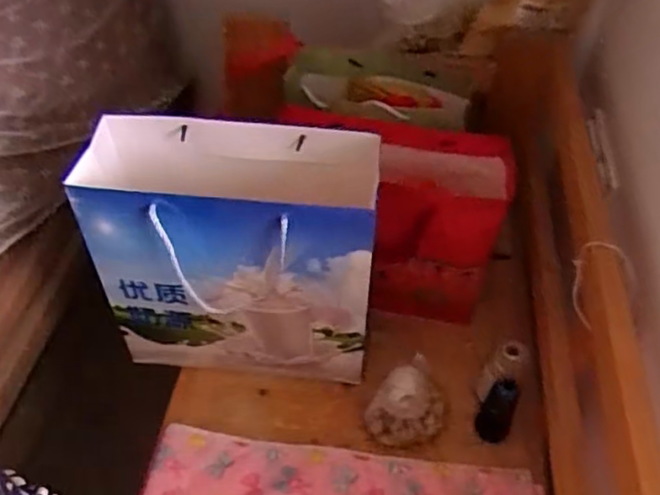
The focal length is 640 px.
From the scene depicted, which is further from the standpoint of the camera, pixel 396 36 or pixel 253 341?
pixel 396 36

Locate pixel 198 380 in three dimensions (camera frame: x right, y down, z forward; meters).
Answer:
(-0.183, 0.184, 0.883)

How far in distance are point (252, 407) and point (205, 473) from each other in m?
0.106

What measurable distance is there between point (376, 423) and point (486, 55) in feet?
1.885

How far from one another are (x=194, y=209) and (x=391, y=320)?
1.343ft

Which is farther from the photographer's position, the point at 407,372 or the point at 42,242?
the point at 42,242

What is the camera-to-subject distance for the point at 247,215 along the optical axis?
674 millimetres

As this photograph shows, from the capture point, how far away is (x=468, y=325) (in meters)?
0.981

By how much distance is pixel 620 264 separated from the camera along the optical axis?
68.3 centimetres

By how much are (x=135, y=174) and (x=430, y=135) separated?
0.402 m

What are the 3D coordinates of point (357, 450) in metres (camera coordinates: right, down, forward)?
(0.035, 0.262, 0.822)

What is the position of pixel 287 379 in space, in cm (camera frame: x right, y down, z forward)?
(-6.0, 18.5, 89.4)

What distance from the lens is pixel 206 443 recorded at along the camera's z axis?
2.697 feet

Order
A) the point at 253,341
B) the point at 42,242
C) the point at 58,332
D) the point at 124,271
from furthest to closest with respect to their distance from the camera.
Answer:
the point at 58,332, the point at 42,242, the point at 253,341, the point at 124,271

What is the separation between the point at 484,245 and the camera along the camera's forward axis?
0.836 meters

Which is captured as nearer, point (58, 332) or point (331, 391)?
point (331, 391)

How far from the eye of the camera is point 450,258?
33.80 inches

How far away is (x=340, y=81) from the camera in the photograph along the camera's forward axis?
3.199 feet

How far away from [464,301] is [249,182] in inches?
13.98

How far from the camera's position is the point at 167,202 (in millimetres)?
678

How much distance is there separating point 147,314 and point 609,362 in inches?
21.84

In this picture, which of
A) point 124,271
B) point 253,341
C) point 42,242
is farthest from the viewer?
point 42,242

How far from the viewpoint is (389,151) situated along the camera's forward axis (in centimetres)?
90.4
